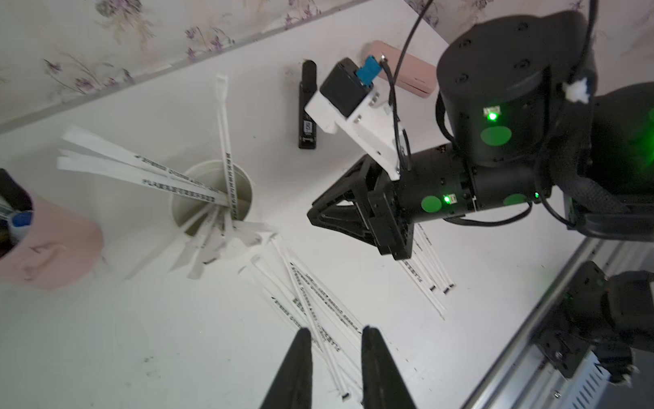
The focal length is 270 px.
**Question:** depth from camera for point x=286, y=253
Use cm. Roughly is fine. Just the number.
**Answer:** 42

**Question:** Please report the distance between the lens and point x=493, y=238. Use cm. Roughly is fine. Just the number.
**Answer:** 48

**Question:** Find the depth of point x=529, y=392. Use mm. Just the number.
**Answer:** 402

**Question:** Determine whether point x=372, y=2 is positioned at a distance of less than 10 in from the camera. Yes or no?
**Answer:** no

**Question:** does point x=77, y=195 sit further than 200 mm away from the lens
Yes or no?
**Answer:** yes

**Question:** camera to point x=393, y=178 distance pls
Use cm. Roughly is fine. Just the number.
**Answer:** 21

